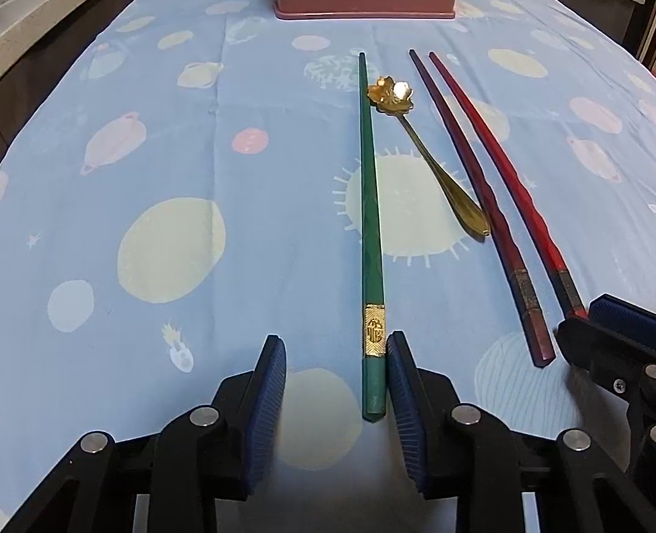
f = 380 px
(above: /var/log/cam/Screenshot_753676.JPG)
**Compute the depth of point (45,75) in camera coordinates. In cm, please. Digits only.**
34.2

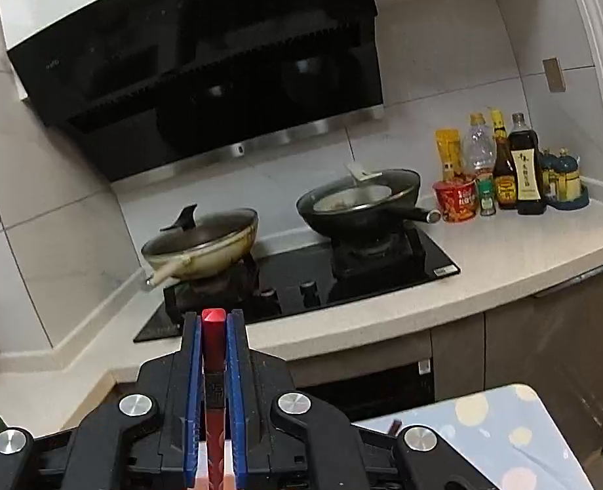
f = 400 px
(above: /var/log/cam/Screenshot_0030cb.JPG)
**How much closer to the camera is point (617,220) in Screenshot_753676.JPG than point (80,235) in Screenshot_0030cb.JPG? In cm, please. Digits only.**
85.3

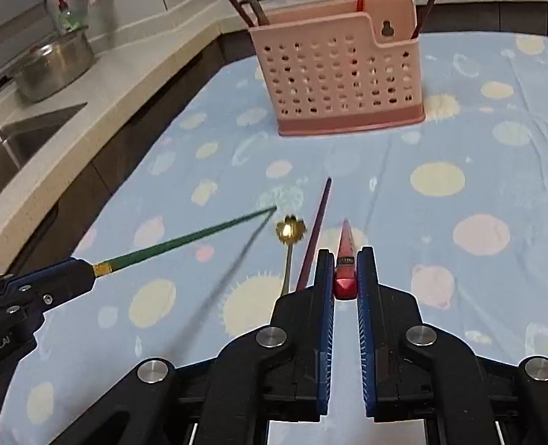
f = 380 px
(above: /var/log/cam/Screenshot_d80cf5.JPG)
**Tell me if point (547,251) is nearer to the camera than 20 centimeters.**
no

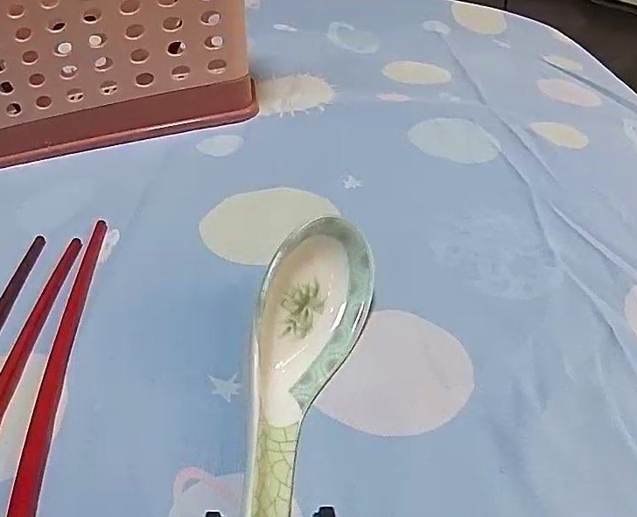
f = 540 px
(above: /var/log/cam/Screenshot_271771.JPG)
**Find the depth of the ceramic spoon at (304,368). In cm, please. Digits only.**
15.0

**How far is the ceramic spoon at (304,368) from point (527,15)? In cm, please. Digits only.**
71.7

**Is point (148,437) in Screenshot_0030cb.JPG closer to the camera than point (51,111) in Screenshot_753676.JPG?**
yes

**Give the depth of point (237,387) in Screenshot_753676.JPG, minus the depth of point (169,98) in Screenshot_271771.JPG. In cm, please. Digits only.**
-19.0

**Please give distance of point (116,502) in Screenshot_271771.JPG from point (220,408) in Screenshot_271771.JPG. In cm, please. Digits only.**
3.9

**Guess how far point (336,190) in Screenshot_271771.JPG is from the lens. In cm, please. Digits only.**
23.0

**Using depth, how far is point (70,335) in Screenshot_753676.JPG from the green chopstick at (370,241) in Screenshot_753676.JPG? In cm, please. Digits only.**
13.2

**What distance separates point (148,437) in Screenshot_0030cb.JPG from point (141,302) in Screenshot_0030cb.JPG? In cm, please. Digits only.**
118.5

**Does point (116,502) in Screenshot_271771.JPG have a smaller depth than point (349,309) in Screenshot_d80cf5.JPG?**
yes

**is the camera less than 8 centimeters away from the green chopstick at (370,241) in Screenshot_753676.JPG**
no

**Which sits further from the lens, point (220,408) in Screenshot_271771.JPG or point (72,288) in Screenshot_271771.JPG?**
point (72,288) in Screenshot_271771.JPG

